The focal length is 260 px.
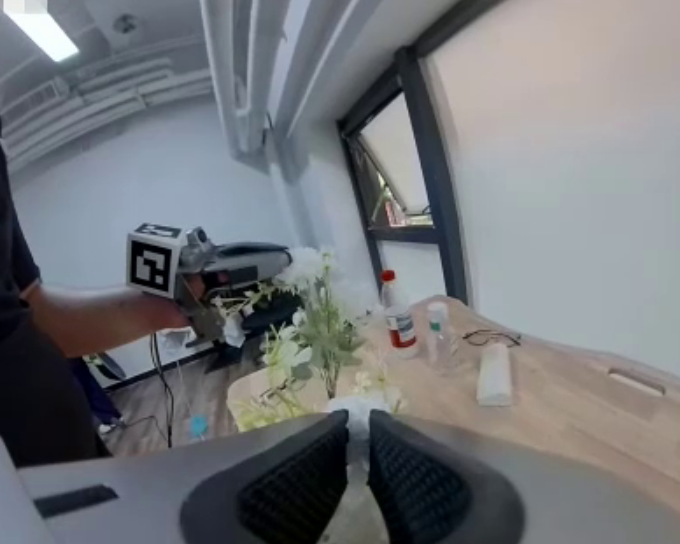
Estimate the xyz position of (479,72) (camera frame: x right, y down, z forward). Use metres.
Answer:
(0.469, -0.702, 0.728)

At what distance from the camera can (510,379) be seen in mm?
427

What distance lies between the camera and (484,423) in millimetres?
372

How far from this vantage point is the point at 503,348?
1.684 feet

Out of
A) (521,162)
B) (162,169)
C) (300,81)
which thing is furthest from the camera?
(162,169)

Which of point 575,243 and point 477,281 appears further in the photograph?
point 477,281

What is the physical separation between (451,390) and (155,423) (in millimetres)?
2704

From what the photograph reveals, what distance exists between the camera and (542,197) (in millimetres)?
706

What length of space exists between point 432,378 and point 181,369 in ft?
10.759

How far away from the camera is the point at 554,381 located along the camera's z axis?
37.2 cm

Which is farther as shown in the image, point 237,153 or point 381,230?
point 237,153

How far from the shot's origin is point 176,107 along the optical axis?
2.196 metres

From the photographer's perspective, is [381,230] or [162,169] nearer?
[381,230]

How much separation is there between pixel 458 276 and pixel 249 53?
1401mm

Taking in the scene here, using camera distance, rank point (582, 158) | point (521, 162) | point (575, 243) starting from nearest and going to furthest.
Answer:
point (582, 158) < point (575, 243) < point (521, 162)

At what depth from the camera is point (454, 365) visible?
1.773ft

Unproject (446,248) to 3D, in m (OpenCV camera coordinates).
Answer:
(0.485, -0.111, 1.155)

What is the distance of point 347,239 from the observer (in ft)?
6.234

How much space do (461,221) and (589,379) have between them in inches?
35.31

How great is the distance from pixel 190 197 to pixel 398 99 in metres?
2.168

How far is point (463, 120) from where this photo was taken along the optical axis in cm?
88.8

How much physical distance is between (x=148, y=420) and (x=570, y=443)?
3030 millimetres

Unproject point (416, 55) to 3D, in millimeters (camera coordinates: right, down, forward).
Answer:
(294, -895, 891)
